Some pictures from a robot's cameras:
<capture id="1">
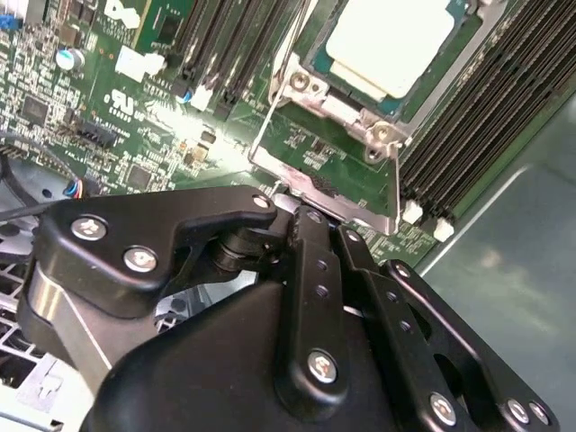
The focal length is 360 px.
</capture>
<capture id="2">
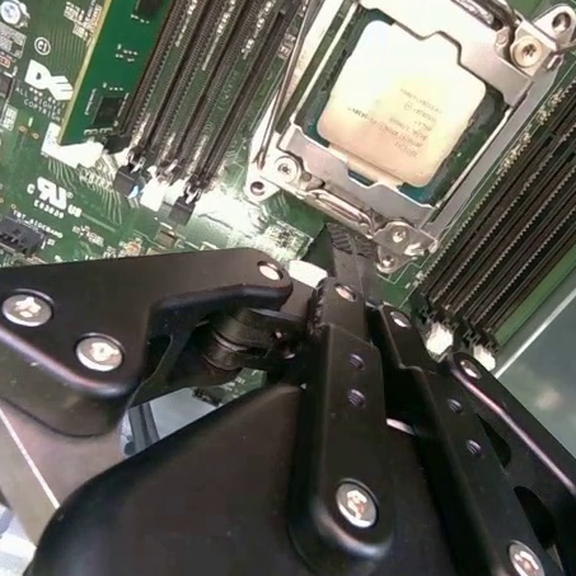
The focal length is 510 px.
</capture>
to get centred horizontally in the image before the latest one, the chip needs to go right.
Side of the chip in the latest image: right.
